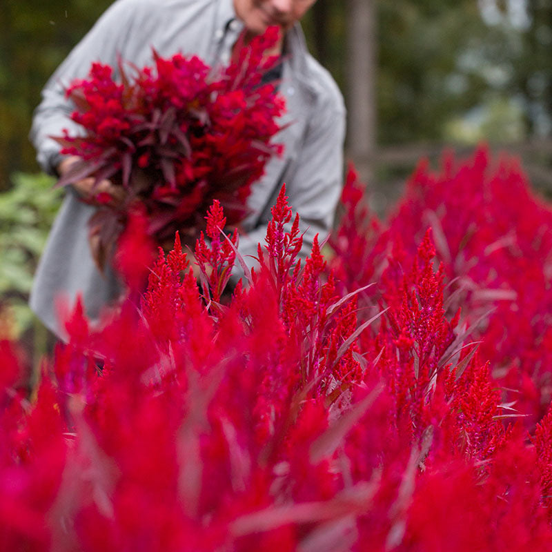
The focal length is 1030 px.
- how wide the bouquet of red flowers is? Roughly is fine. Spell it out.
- thirty-six centimetres
